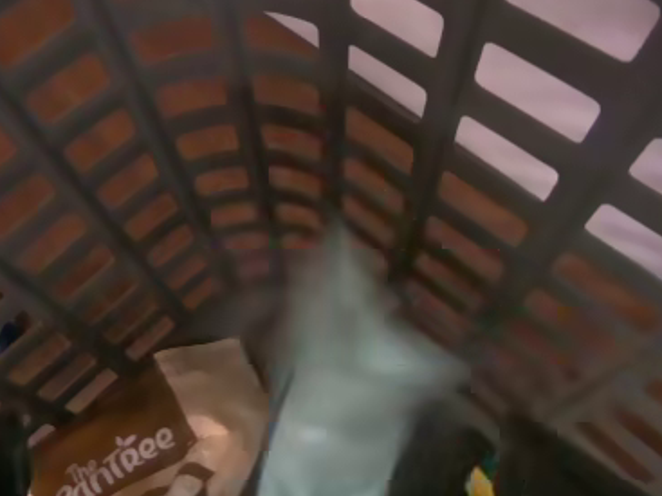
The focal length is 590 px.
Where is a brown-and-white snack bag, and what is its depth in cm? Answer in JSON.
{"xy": [143, 471], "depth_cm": 23.7}
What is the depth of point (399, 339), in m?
0.262
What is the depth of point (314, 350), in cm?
26.7
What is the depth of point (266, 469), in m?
0.247
